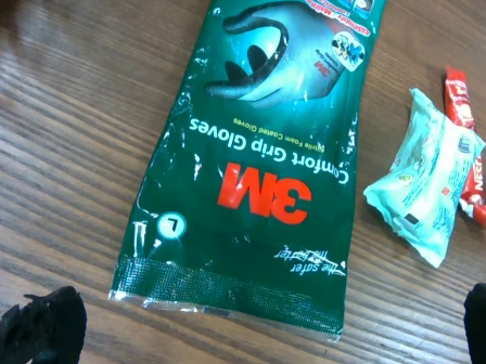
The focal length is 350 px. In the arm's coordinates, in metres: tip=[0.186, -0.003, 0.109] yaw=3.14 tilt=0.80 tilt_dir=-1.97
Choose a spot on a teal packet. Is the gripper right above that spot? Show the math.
Teal packet: pixel (234, 251)
Spot straight below the gripper: (203, 289)
Gap right in the image ≈ 0.017 m
Gap up in the image ≈ 0.022 m
Image right, in the arm's axes = (cos(yaw), sin(yaw)) = (cos(3.14), sin(3.14)) = (-1.000, 0.002)
Image up, in the arm's axes = (-sin(yaw), cos(yaw)) = (-0.002, -1.000)
Move = gap right × image right + gap up × image up = 0.017 × (-1.000, 0.002) + 0.022 × (-0.002, -1.000) = (-0.017, -0.022) m
New position = tip + move = (0.186, -0.003) + (-0.017, -0.022) = (0.169, -0.025) m
Length of the move = √((-0.017)² + (-0.022)²) = 0.028 m
Lined up (within 0.02 m)? 0.028 ≥ 0.02, so no
